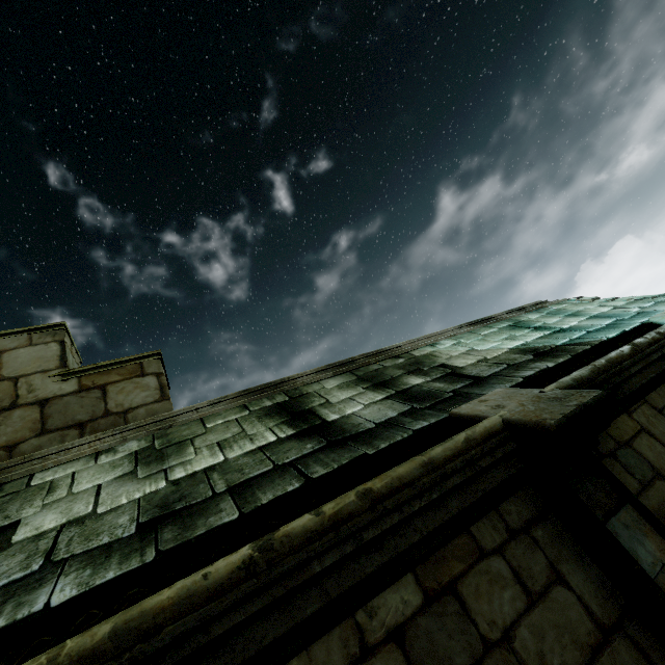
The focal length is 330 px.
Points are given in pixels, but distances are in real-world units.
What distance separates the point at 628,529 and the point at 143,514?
2956 mm

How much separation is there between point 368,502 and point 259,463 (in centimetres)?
103

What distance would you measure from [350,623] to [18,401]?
3815 millimetres

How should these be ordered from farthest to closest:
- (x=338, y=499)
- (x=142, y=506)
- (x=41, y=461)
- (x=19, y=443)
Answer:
(x=19, y=443) → (x=41, y=461) → (x=142, y=506) → (x=338, y=499)

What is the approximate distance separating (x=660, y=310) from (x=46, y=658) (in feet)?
22.9

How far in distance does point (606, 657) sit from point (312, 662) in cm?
150

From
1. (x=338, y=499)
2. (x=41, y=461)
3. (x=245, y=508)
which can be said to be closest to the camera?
(x=338, y=499)

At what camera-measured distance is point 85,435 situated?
3.30 m

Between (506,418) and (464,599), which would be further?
(506,418)

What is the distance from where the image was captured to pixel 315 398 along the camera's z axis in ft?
11.5

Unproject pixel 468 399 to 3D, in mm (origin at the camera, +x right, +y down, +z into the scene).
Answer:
(1172, 579, 2875)

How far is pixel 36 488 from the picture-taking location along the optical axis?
8.20ft

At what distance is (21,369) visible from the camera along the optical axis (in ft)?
11.9

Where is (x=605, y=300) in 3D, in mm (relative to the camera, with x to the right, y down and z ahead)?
(5098, -592, 6215)

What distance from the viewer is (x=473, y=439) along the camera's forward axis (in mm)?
2100

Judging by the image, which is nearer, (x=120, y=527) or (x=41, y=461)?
(x=120, y=527)

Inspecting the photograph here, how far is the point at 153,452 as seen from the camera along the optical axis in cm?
284

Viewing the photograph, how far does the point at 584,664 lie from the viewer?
1.64 m

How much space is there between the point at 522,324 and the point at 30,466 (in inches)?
245

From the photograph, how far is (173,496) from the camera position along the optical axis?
7.20ft

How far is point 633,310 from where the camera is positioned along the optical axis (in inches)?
203

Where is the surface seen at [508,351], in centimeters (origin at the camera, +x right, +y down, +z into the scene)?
(220, 24, 414)

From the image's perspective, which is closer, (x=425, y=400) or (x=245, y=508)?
(x=245, y=508)
